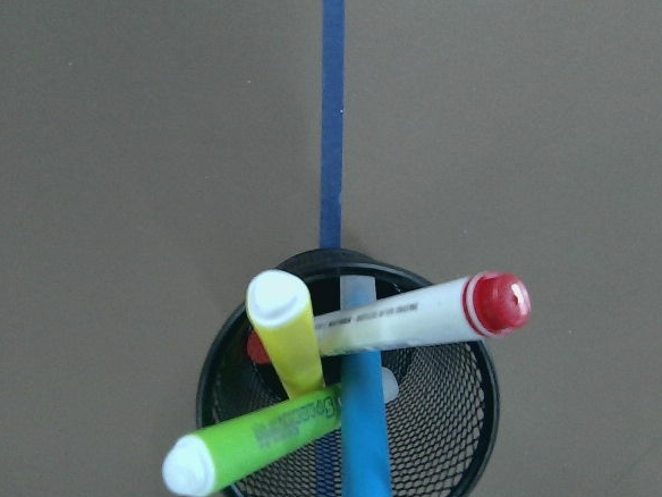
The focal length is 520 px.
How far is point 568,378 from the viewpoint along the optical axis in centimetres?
25.7

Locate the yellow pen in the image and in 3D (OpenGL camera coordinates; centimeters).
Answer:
[283, 329], at (-1.2, -2.0, -12.9)

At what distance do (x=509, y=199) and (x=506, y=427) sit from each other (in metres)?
0.111

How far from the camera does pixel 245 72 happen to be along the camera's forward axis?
23.6cm

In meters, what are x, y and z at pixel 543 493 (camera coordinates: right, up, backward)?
(0.106, -0.122, -0.261)

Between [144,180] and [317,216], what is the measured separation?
0.080 meters

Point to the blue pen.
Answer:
(362, 449)

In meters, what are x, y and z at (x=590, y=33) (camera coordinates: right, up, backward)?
(0.120, 0.100, -0.244)

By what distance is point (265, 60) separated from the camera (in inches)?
9.28

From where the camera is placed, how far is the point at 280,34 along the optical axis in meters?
0.235

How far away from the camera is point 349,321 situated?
6.18 inches

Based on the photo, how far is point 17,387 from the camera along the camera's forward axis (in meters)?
0.240

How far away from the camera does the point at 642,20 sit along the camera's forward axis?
0.805ft

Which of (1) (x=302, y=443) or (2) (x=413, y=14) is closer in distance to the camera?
(1) (x=302, y=443)

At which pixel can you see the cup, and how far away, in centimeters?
(472, 437), 17.5 centimeters

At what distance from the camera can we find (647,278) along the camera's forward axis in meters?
0.256

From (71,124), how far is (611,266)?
0.260 meters

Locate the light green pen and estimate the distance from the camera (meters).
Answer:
(257, 437), 0.140 meters

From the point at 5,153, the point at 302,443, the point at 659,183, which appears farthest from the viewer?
the point at 659,183

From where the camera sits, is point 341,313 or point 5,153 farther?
point 5,153

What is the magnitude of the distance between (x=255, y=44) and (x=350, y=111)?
5.2 cm
